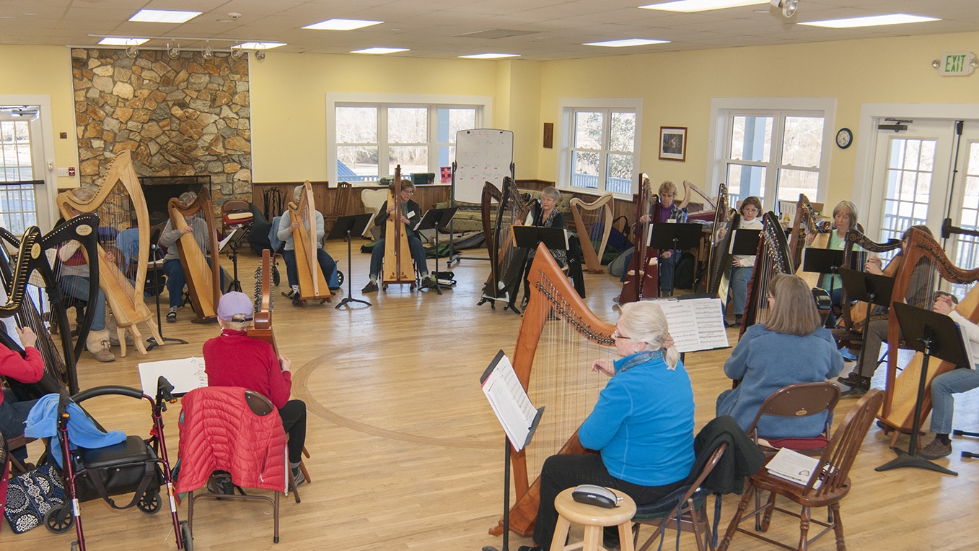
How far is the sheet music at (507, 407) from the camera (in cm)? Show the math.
Edges: (486, 367), (532, 436)
Real span ≈ 31.7 cm
Span in pixels = √((532 − 486)² + (436 − 367)²) = 83 px
Focal length ≈ 890 px
Depth = focal length × real span / span in pixels = 890 × 31.7 / 83 = 339.9 cm
